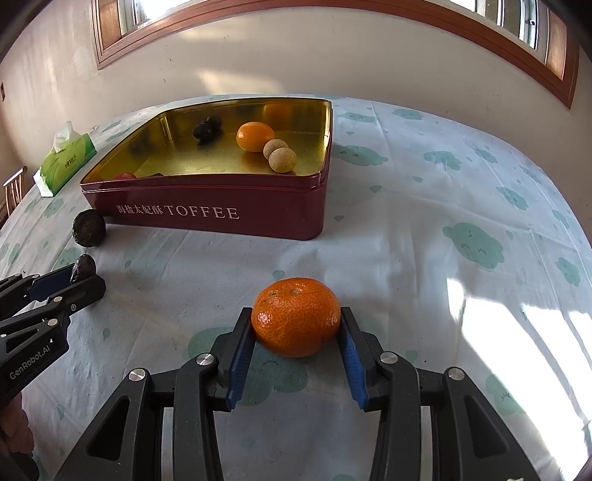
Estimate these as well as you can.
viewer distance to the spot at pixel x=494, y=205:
19 centimeters
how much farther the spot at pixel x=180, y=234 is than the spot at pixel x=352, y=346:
9 centimeters
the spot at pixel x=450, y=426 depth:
4 centimeters
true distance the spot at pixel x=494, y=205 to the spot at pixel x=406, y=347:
21 centimeters
